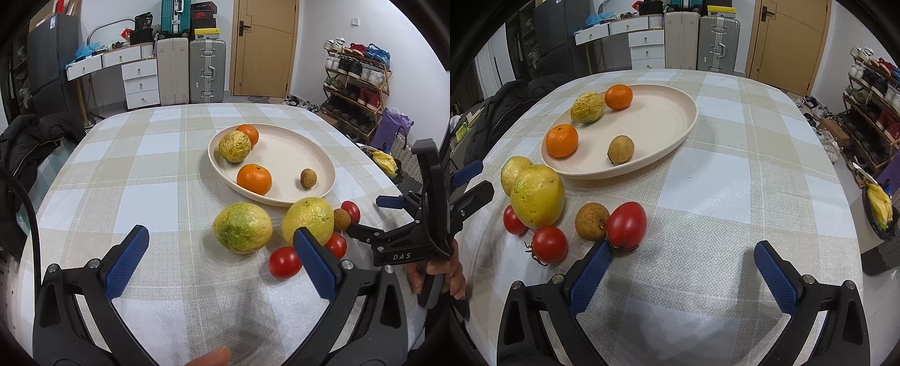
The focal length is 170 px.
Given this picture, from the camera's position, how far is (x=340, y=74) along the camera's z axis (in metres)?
1.374

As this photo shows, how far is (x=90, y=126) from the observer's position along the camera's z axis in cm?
174.2

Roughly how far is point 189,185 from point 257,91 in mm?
3303

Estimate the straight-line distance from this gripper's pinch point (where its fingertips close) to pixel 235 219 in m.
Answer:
0.027

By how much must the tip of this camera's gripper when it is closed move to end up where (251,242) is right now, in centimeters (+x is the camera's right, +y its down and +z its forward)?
(2.9, 2.5, 1.9)

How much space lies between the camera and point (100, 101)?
219.3 cm

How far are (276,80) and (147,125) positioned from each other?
3.282 m

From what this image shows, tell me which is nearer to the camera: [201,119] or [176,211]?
[176,211]

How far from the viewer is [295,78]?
282.8 centimetres

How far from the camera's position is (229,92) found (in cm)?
294.4

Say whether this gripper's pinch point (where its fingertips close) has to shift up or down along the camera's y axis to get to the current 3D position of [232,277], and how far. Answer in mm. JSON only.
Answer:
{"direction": "down", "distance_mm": 68}

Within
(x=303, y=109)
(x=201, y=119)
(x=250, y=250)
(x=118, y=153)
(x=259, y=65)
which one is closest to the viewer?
(x=250, y=250)

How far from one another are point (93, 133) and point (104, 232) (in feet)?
1.185

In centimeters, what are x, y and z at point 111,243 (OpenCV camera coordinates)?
(-13.4, 8.2, 16.9)

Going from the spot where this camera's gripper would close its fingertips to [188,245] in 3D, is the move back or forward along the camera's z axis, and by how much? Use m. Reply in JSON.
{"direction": "forward", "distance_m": 0.051}

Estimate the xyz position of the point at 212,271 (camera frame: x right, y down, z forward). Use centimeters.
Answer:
(-0.9, 9.8, 16.0)

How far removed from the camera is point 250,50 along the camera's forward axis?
8.026ft

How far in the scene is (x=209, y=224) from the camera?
0.206 metres

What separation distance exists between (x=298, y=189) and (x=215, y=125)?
257 millimetres

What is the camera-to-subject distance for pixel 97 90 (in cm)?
207.7

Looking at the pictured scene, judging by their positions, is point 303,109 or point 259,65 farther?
point 259,65

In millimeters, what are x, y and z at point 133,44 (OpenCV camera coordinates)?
(-1050, -1596, 1428)

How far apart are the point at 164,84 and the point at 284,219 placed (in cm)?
208.4

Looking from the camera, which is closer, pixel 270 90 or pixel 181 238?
pixel 181 238

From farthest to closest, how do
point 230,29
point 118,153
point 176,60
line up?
point 230,29 → point 176,60 → point 118,153

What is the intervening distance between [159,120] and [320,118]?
543 millimetres

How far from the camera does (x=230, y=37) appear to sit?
225.5 cm
